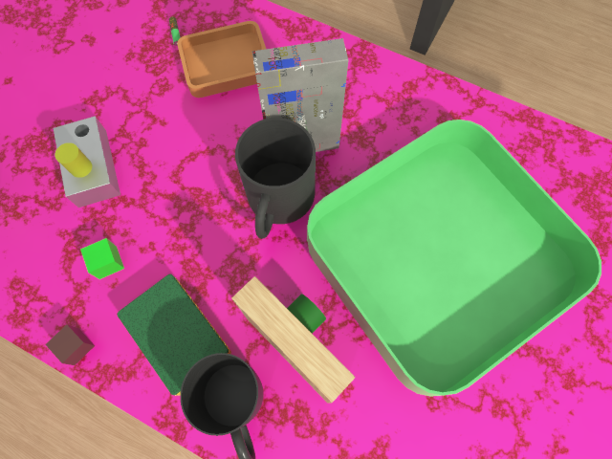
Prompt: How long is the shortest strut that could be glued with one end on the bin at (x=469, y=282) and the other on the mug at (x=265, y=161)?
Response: 0.6 in

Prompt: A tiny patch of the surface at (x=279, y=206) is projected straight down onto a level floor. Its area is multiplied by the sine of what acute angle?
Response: 0°

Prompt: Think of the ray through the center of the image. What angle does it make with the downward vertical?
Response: 20°

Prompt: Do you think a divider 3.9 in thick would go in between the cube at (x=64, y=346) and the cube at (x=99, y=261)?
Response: no

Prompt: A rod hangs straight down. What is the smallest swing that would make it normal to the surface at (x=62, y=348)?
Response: 0°

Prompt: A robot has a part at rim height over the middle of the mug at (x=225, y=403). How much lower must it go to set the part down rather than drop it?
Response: 3.2 in

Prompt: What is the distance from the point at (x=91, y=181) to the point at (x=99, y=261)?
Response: 3.9 in

